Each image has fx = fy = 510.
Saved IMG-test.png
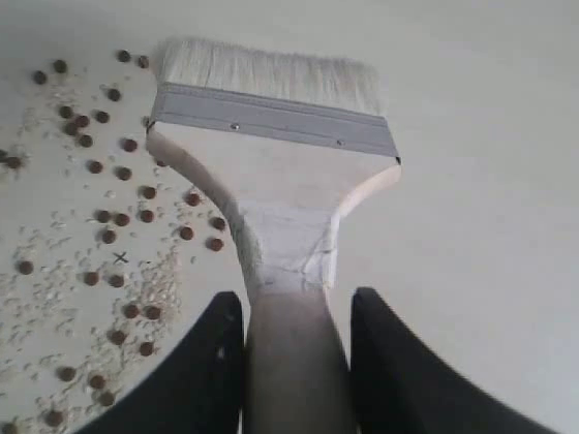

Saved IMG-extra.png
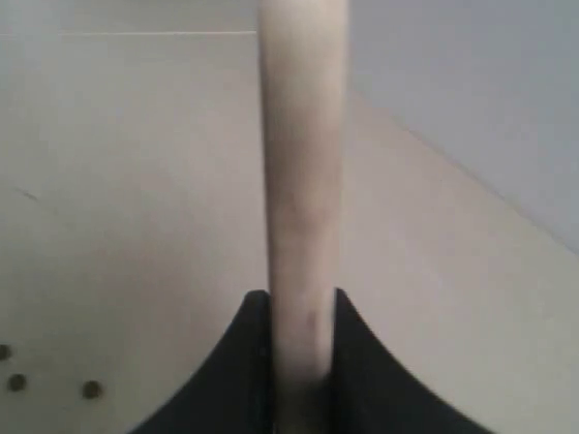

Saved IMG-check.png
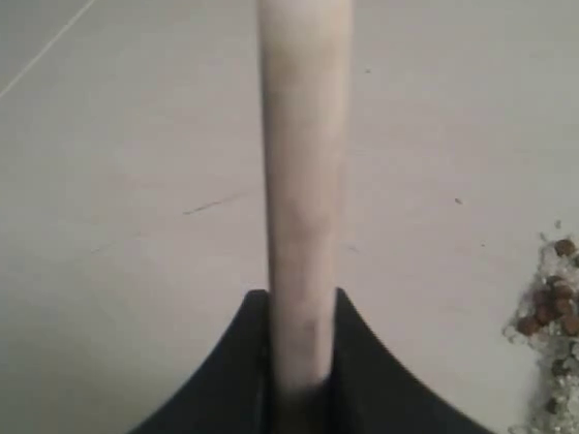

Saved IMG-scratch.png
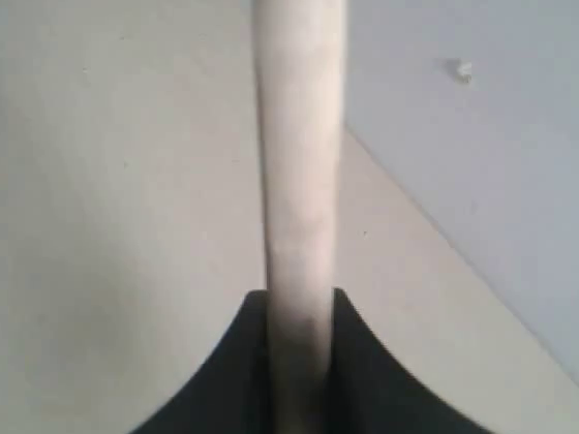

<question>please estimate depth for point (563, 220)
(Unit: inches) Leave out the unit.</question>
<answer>15.4</answer>
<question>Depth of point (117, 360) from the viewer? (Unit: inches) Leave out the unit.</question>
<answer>12.3</answer>
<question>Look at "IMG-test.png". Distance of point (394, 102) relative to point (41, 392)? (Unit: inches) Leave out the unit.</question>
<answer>11.1</answer>
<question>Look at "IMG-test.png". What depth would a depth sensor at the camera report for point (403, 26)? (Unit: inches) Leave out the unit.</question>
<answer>14.4</answer>
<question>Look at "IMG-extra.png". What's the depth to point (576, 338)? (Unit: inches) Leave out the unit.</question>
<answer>12.5</answer>
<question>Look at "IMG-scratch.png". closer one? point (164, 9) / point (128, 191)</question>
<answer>point (128, 191)</answer>
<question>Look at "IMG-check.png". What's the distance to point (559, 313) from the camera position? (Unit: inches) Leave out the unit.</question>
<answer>8.3</answer>
